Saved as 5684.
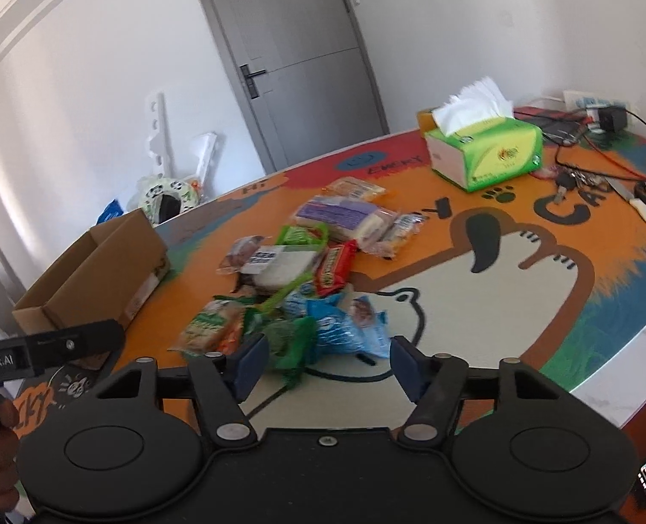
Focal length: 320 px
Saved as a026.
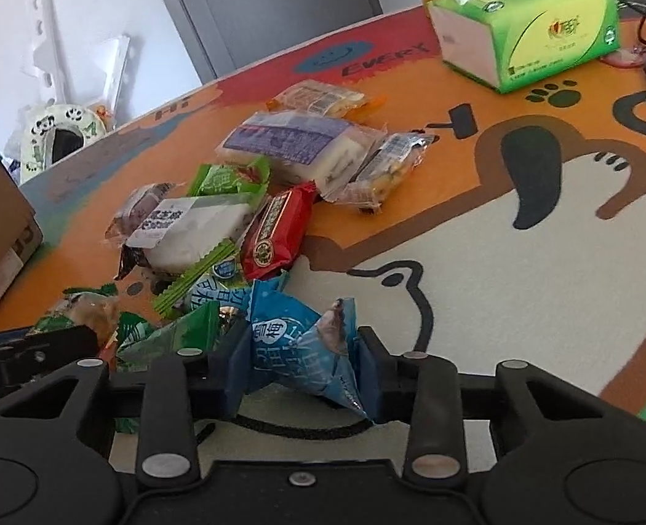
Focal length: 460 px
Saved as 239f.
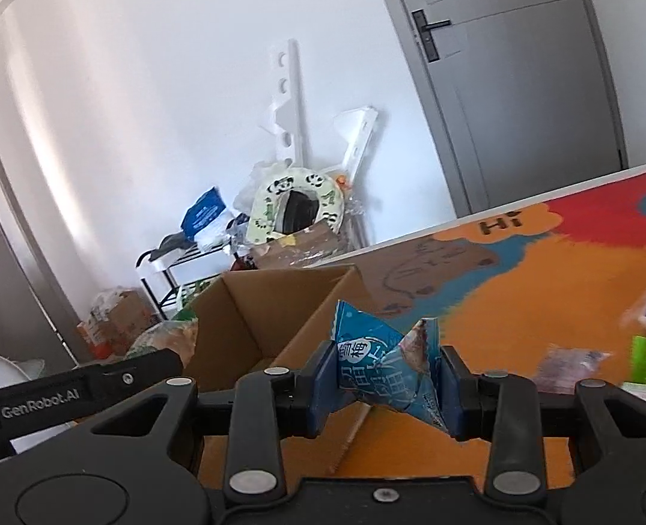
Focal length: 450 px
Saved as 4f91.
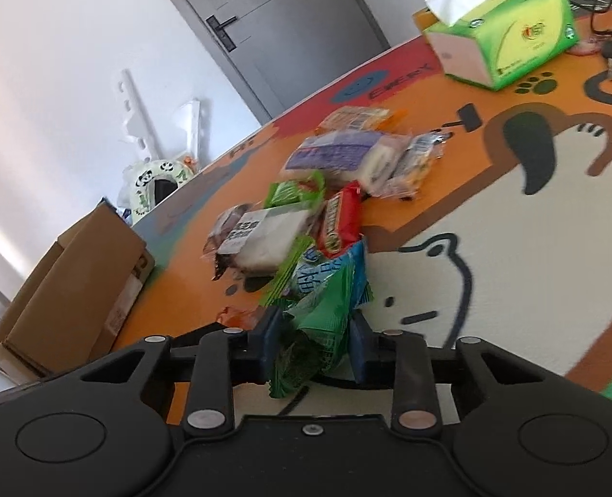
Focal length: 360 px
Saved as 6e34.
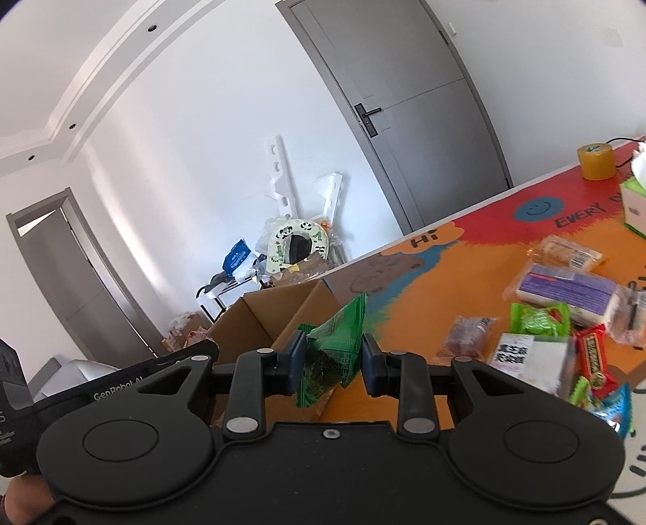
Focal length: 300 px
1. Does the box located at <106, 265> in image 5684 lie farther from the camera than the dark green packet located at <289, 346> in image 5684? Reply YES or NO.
YES
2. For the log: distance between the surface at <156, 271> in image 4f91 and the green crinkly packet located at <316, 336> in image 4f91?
327 mm
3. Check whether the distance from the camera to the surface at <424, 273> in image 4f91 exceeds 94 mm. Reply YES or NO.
YES
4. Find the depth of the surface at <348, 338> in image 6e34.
128 mm
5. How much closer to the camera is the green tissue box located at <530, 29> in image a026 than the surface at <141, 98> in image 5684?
1316 mm
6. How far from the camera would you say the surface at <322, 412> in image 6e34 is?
292 mm
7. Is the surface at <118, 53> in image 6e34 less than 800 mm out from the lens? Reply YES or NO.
NO
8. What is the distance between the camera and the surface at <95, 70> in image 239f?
2002 mm
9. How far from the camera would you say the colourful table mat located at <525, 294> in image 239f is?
378 mm
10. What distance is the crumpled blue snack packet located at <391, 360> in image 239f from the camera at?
128 mm
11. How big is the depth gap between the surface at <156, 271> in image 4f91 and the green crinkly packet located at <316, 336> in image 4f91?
272 mm
